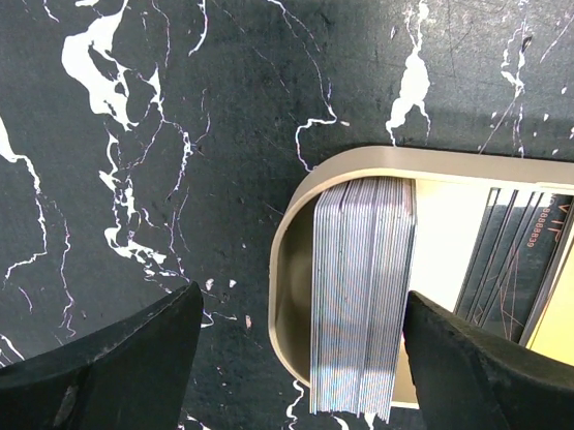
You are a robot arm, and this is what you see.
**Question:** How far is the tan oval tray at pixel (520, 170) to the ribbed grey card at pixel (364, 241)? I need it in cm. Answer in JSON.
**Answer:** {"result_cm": 6.3}

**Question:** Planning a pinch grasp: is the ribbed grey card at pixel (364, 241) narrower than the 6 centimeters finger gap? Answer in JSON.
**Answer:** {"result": true}

